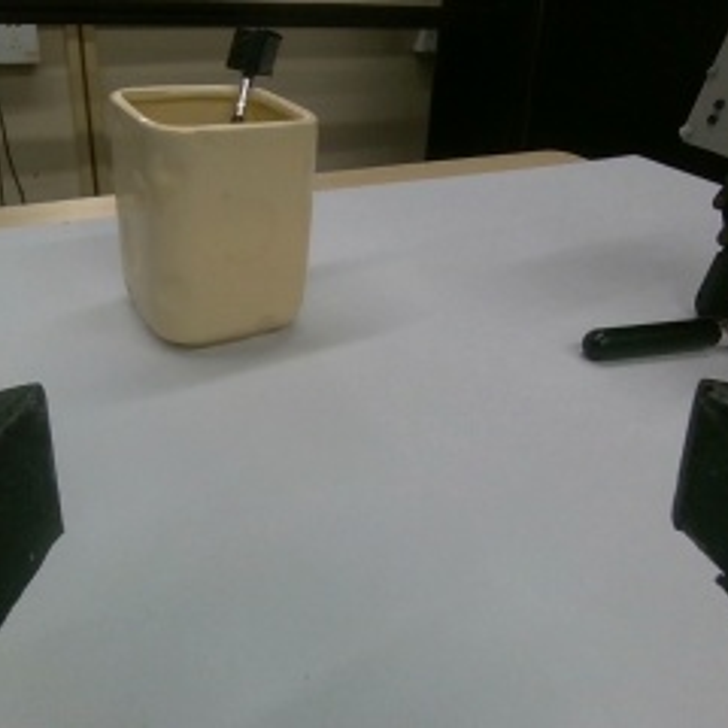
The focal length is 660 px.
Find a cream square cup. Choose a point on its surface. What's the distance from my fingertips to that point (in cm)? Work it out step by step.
Where the fingertips would meet: pixel (357, 406), depth ≈ 11.4 cm
Cream square cup: pixel (213, 177), depth ≈ 28.0 cm
Forward = object depth - fingertip depth = 28.0 - 11.4 = 16.6 cm
Right of the fingertips ≈ -4.7 cm
Down from the fingertips ≈ -8.7 cm
Total distance = sqrt(forward^2 + right^2 + down^2) = sqrt(16.6^2 + (-4.7)^2 + (-8.7)^2) = 19.3 cm
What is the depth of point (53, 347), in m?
0.32
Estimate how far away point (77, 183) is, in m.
1.48
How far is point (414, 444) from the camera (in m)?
0.28
